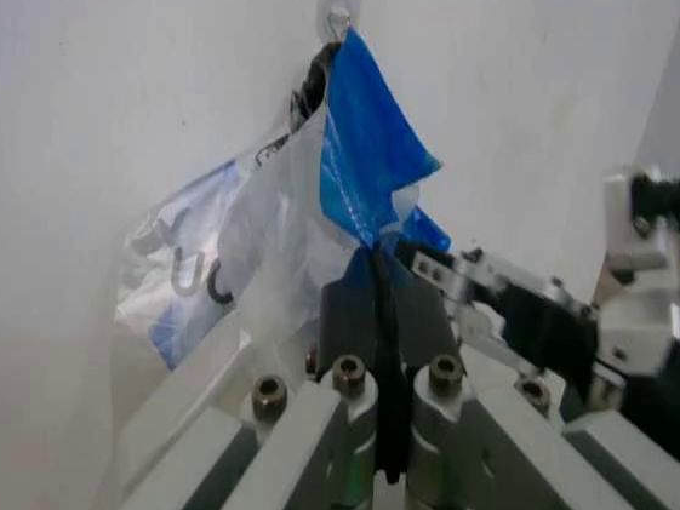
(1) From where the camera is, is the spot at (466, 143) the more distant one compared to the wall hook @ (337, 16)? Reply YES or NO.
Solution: YES
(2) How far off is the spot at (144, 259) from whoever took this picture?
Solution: 317mm
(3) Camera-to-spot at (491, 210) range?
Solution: 503mm
